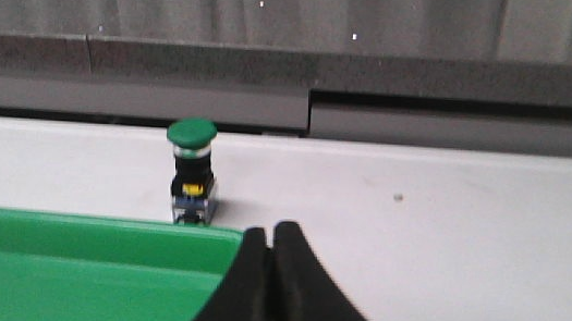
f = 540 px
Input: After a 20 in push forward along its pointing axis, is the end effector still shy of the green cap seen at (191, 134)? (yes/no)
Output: No.
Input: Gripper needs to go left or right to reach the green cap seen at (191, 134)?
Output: Left.
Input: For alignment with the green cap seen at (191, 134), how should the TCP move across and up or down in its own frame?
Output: 2.4 in to the left; 3.1 in down.
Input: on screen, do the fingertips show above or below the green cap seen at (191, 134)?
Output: Below.
